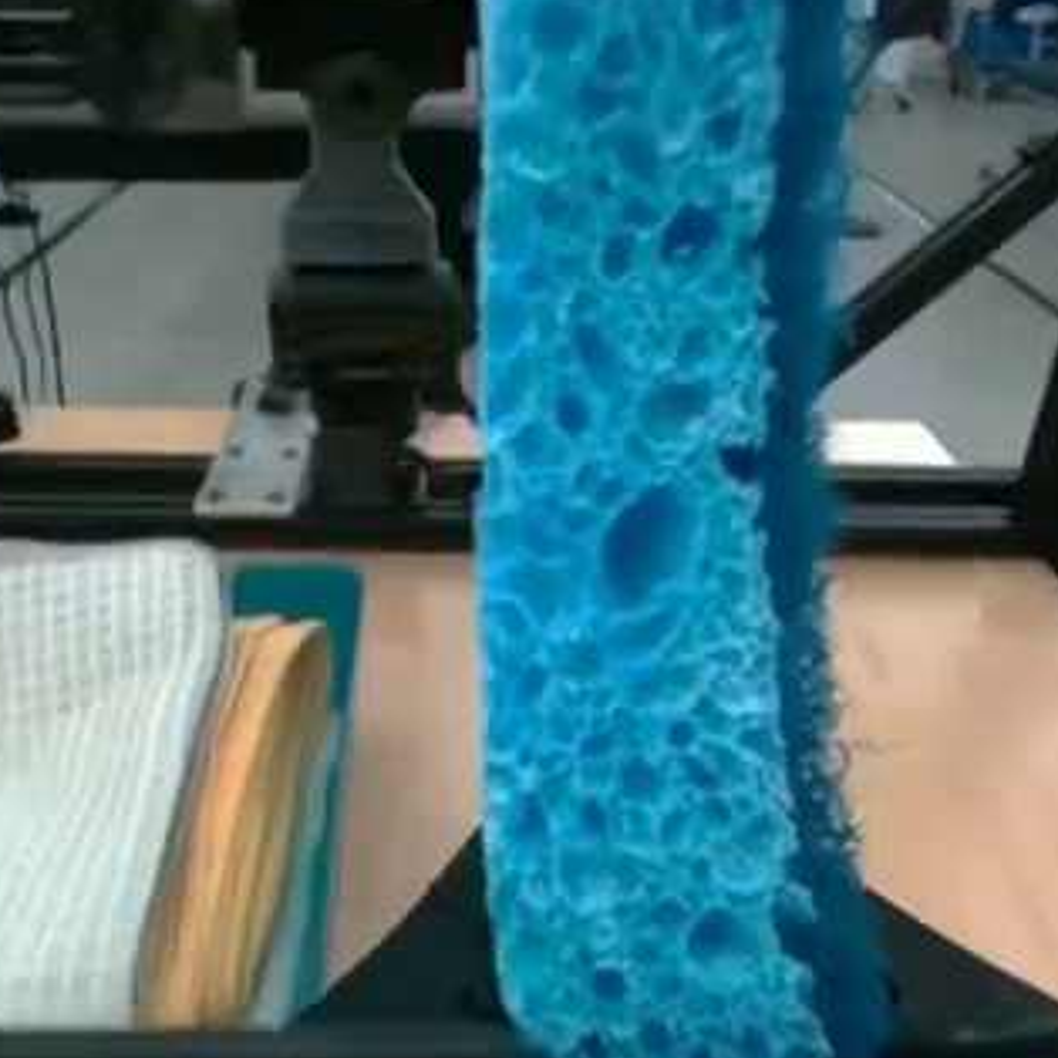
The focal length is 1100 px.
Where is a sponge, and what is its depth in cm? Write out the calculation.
Location: (685, 945)
Edge pixels: (482, 590), (819, 576)
Size in pixels = √((819 - 482)² + (590 - 576)²) = 337 px
Physical size ≈ 1.9 cm
Depth = focal length × physical size / size in pixels = 1100 × 1.9 / 337 = 6.2 cm
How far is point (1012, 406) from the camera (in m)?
2.820
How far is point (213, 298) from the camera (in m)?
3.184
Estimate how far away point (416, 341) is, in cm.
51.5
